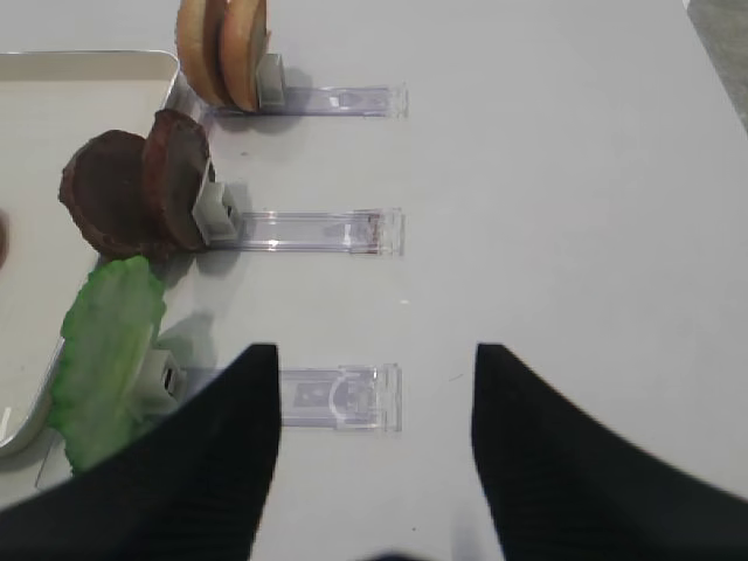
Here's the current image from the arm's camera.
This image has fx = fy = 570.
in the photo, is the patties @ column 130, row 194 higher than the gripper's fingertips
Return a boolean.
true

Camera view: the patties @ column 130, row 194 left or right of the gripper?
left

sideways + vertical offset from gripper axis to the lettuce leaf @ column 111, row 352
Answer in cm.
12.7 to the left and 7.5 down

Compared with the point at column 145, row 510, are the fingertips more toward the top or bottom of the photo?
top

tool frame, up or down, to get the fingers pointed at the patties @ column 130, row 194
down

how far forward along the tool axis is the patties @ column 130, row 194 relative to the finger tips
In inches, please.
10.2

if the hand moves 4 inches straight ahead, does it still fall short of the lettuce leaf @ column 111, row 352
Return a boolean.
true

